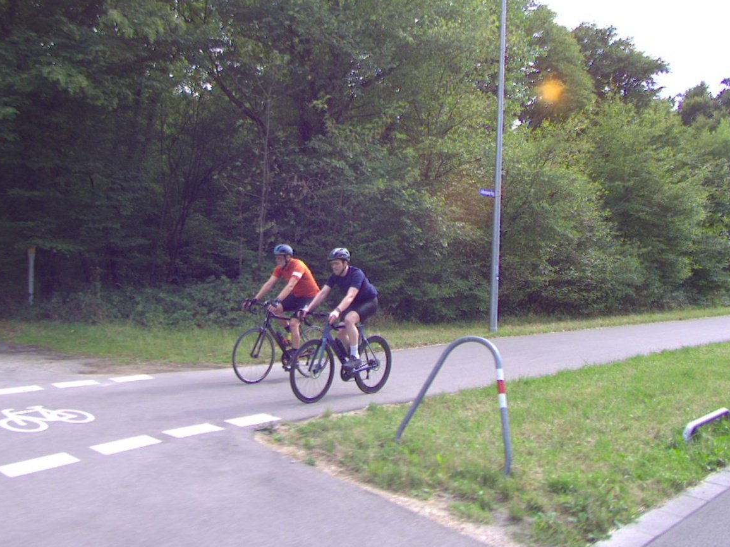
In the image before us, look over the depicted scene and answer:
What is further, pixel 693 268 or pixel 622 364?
pixel 693 268

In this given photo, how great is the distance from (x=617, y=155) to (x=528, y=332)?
13060 mm

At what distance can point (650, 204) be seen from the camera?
23747 mm

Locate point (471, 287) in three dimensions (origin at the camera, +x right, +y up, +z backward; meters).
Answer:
(2.68, -0.36, -16.76)

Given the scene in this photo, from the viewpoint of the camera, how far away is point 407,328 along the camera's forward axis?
13935 millimetres

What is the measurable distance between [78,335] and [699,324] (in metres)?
17.6

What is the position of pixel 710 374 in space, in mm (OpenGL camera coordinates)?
(5231, -1494, -10540)

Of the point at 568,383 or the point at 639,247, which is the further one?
the point at 639,247

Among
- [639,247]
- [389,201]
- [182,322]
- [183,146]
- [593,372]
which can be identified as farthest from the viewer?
[639,247]

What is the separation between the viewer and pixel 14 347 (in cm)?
971

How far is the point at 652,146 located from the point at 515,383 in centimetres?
1943

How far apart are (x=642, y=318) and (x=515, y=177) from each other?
590 centimetres

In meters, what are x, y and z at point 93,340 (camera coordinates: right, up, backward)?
(-4.76, -1.14, -10.46)

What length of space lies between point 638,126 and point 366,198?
14.1 metres

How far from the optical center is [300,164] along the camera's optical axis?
1749 centimetres

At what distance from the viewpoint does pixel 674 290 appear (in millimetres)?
26046

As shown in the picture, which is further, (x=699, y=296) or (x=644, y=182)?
(x=699, y=296)

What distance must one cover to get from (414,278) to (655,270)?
12.5 meters

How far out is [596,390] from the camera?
8.54m

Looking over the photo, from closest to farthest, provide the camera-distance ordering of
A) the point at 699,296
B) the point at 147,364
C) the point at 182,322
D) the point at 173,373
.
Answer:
1. the point at 173,373
2. the point at 147,364
3. the point at 182,322
4. the point at 699,296

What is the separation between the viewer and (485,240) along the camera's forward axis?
1836 cm

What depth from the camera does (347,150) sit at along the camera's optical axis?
15183 mm

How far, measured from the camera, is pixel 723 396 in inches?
326
